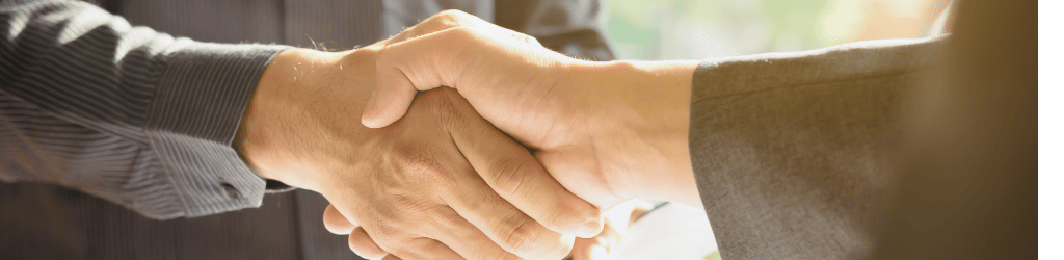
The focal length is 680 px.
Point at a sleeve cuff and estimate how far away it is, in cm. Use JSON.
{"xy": [208, 124], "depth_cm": 32.2}
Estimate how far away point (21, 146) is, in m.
0.336
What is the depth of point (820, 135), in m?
0.219
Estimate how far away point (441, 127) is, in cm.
31.7
